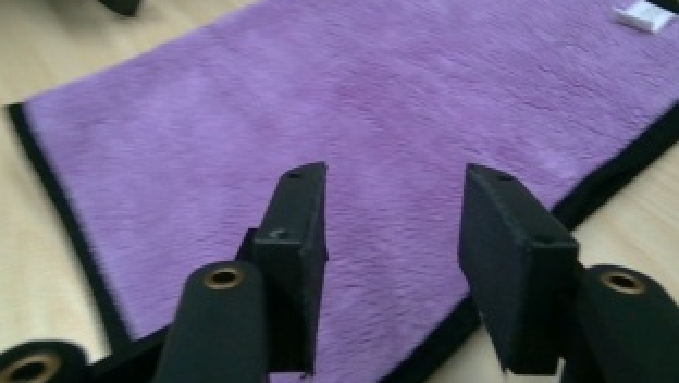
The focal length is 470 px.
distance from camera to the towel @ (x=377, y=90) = 22.6 cm
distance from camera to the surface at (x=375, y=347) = 15.7 cm
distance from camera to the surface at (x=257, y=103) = 22.4 cm
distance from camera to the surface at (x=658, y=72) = 21.6 cm
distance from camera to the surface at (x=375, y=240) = 18.1 cm
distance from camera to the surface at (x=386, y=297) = 16.7 cm
